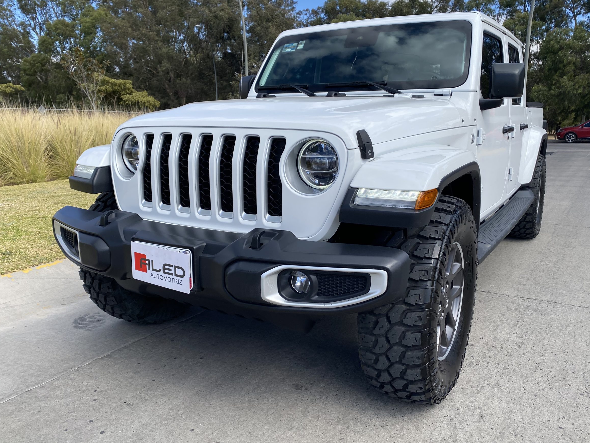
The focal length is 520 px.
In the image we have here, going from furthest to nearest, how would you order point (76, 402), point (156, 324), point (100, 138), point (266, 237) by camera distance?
point (100, 138) > point (156, 324) > point (76, 402) > point (266, 237)

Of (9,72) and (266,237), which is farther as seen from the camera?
(9,72)

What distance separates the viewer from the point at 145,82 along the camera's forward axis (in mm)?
42624

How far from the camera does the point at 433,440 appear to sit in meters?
2.19

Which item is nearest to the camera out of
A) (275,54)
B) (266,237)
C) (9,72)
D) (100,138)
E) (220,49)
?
(266,237)

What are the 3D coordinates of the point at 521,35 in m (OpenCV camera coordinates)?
(13.61, -11.17, 31.15)

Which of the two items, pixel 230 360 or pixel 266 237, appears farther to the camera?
pixel 230 360

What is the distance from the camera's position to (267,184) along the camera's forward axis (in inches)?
89.1

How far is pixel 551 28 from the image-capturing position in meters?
34.3

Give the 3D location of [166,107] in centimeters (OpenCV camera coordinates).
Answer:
(-1053, -934, 4326)

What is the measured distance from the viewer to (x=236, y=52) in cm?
4053

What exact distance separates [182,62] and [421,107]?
136 ft

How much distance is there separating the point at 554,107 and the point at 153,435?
34.4 metres

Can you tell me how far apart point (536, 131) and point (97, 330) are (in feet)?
15.0

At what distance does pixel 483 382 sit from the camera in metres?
2.63

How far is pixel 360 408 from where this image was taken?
242cm

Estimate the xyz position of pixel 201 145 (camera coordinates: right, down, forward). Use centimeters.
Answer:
(-43, -35, 244)

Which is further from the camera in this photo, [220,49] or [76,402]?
[220,49]

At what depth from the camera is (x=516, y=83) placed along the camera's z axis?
10.1 ft

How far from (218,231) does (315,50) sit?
77.1 inches

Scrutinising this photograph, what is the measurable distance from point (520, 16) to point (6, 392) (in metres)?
35.4

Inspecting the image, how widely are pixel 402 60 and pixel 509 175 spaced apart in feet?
5.20

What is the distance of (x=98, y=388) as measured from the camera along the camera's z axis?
2.66m
